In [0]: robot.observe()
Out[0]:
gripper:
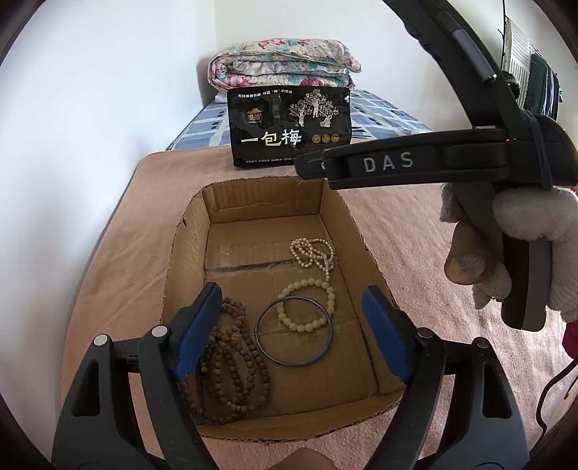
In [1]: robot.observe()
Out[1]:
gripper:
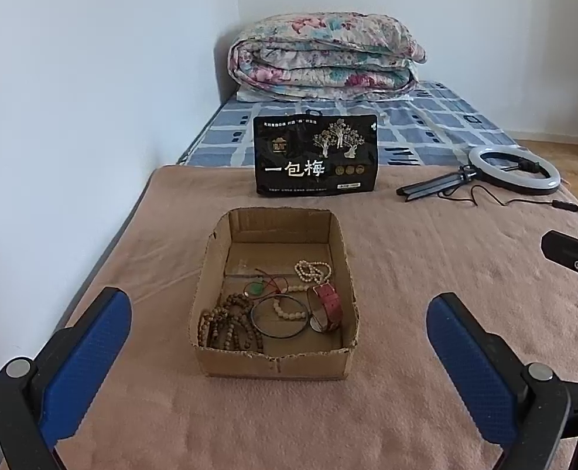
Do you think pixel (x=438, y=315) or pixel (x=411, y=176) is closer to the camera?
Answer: Pixel (x=438, y=315)
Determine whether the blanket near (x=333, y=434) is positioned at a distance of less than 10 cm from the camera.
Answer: No
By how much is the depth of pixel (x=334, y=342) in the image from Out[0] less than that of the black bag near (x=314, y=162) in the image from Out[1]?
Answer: 47.4 cm
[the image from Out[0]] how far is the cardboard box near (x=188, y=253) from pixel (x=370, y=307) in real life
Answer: 18.3 cm
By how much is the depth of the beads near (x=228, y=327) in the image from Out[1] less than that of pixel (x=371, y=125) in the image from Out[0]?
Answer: 24.6 cm
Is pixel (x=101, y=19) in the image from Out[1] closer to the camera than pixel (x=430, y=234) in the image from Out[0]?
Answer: No
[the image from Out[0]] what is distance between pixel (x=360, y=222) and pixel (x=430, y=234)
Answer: 11.3 cm
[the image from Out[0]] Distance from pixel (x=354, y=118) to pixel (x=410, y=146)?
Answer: 78.2 cm
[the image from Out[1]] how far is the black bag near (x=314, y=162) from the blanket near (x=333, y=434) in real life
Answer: 47.5 cm
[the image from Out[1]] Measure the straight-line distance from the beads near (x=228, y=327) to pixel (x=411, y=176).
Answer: 51.5 cm
